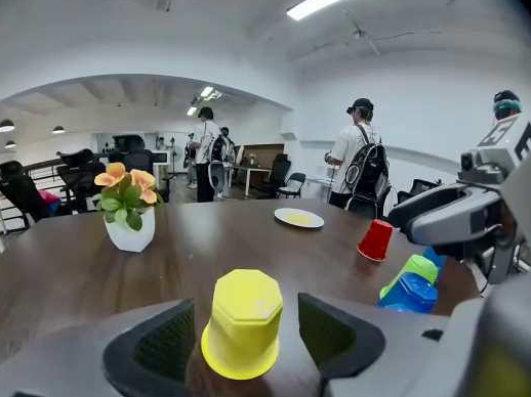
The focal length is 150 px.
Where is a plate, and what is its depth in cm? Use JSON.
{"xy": [293, 216], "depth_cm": 47.8}
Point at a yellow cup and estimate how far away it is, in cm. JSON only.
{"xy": [240, 335], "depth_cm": 9.4}
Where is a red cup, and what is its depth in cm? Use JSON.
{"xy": [372, 248], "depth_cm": 28.2}
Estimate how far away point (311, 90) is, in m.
2.336
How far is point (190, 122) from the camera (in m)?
4.543
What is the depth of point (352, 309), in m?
0.068
